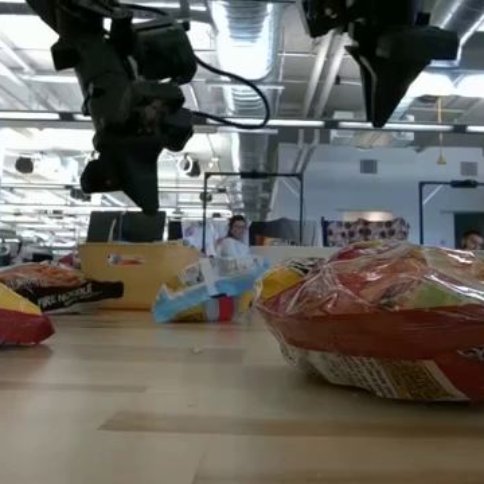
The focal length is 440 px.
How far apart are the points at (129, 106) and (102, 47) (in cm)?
12.7
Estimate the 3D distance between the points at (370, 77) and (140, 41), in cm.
25.7
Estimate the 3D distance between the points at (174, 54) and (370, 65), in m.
0.24
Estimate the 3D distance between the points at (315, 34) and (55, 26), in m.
0.31
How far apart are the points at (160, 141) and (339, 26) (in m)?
0.21
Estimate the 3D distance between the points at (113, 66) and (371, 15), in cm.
27.2
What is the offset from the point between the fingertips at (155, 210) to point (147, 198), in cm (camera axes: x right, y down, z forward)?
-0.6, -1.2, -0.8
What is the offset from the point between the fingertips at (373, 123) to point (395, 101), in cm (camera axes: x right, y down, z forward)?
1.3, -1.1, -3.4
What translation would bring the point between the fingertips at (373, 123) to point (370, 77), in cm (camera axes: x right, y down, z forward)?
-0.5, -4.3, -1.0
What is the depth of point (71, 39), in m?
0.48
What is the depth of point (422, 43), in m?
0.33
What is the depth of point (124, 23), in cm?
48.0
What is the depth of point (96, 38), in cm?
47.5
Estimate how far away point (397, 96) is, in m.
0.41
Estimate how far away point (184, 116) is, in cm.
50.7
